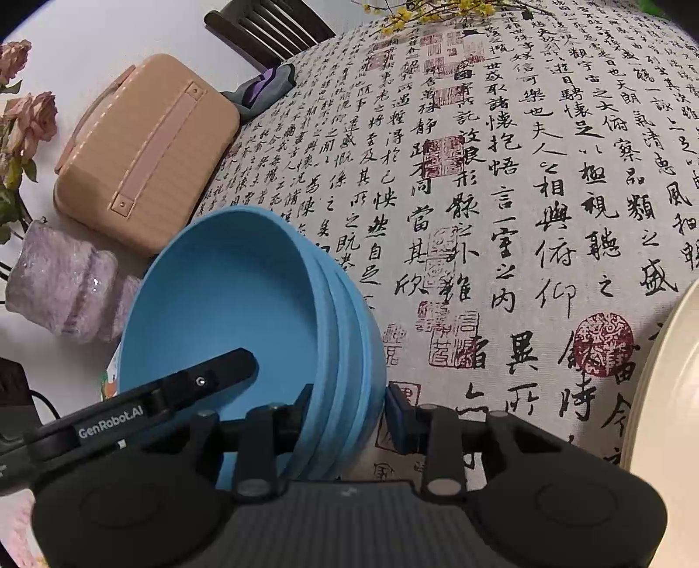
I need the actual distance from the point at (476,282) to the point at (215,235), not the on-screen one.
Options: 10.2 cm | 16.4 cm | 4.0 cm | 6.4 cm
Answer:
16.4 cm
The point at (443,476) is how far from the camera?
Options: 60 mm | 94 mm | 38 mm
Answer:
60 mm
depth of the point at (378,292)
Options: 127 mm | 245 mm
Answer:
245 mm
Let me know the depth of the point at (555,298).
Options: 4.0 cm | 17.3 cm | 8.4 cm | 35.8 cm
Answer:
17.3 cm
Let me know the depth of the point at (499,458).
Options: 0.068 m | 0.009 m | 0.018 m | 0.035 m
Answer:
0.068 m
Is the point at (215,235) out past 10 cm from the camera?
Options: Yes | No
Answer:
Yes
